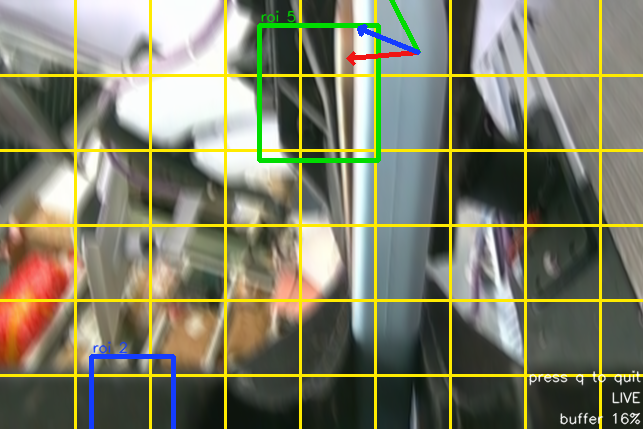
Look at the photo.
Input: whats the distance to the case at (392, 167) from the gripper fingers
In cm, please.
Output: approx 7.7 centimeters
